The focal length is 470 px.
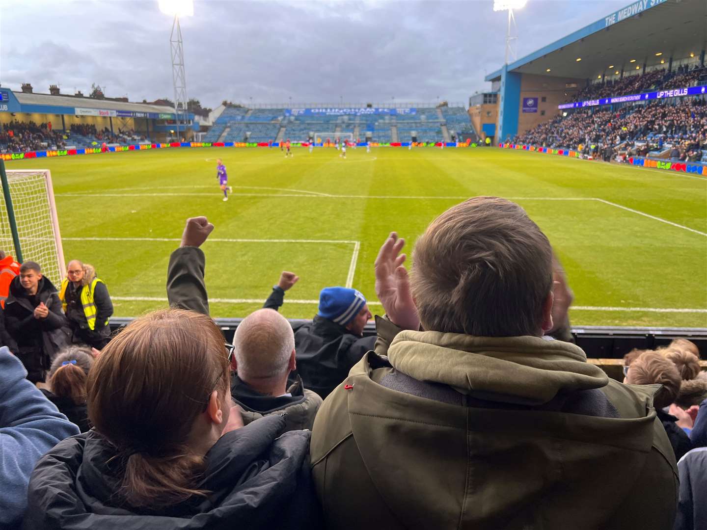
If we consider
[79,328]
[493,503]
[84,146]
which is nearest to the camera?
[493,503]

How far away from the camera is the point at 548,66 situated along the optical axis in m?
58.9

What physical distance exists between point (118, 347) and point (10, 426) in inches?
32.6

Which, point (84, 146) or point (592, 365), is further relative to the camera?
point (84, 146)

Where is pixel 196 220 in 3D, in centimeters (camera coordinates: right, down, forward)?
(-117, -33, 351)

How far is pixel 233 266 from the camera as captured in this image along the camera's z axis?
34.5 ft

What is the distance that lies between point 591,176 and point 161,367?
28168mm

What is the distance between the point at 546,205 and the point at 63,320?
15869mm

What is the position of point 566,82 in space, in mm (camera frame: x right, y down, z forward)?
(30273, -25943, 67188)

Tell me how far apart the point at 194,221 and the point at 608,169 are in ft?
105

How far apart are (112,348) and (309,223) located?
43.1 ft

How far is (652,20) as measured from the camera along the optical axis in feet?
114

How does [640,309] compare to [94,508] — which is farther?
[640,309]

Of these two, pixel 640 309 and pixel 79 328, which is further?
pixel 640 309

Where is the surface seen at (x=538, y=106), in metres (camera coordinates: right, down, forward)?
(26.39, -22.68, 67.44)

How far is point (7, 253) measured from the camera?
10.9 metres

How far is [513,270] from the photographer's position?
128 centimetres

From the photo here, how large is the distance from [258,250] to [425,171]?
18.7 metres

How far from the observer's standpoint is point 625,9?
1334 inches

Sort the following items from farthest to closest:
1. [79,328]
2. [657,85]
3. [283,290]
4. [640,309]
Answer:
[657,85] → [640,309] → [79,328] → [283,290]

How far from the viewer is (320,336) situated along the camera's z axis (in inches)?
144

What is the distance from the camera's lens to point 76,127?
65562 mm

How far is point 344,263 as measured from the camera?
1059 centimetres
